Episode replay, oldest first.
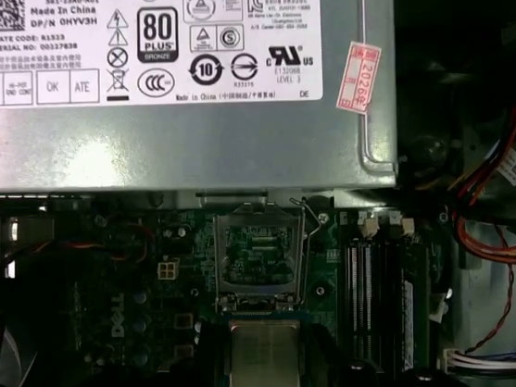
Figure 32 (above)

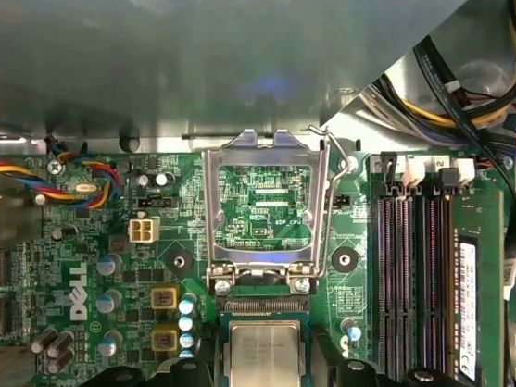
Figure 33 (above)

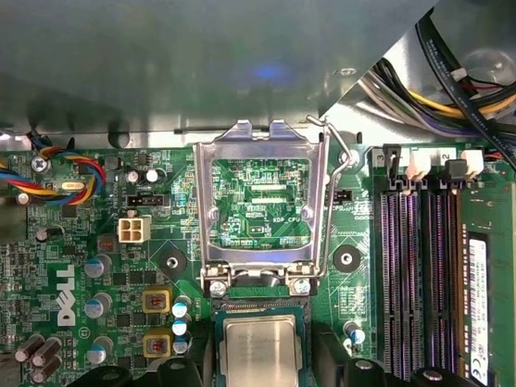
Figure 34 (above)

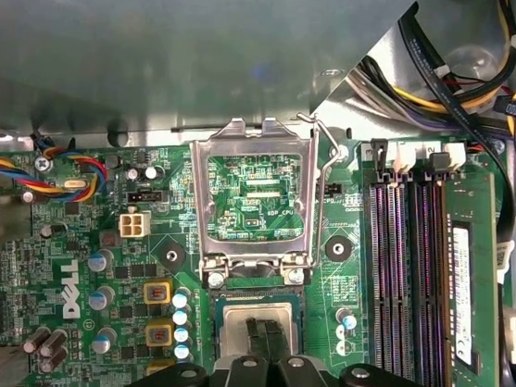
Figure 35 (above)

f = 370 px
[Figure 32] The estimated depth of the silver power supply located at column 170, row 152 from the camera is 3.1 inches.
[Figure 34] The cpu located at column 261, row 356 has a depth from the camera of 6.0 inches.
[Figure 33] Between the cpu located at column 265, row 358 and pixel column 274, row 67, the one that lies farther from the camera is the cpu located at column 265, row 358.
